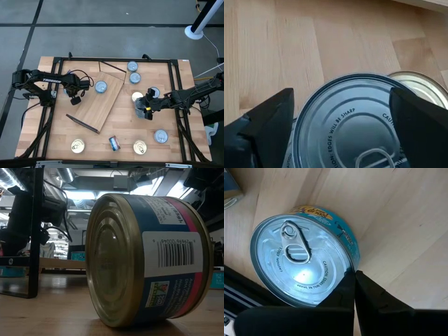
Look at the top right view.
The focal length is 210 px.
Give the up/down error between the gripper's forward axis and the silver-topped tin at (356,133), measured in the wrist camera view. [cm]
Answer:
Should be 3.1 cm down.
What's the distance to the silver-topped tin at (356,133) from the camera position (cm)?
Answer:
12.9 cm.
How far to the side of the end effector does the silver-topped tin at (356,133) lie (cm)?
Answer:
Roughly 1.1 cm to the right.
